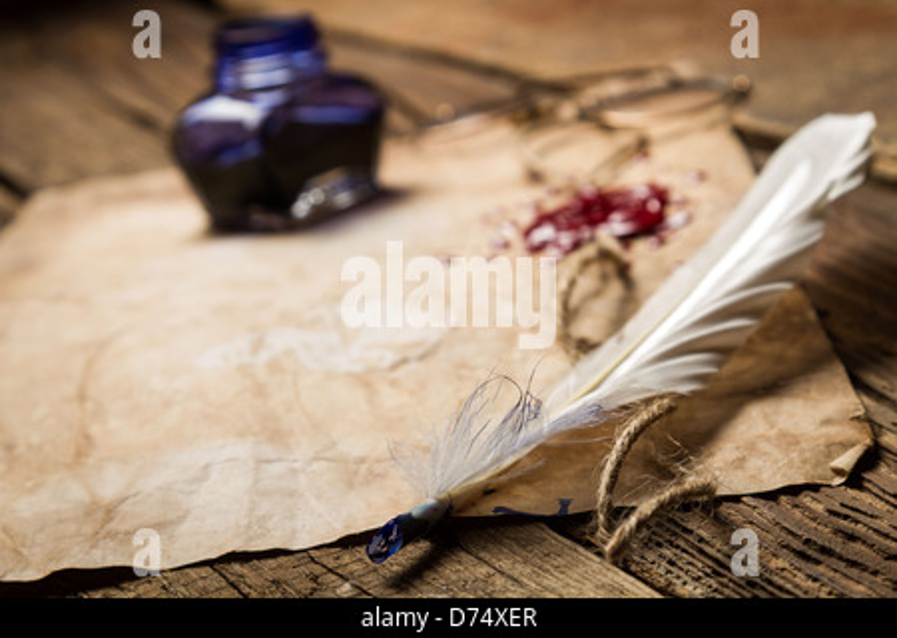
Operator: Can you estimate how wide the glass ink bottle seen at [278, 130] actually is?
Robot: 7.6cm
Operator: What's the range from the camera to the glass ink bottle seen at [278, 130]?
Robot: 53.3cm
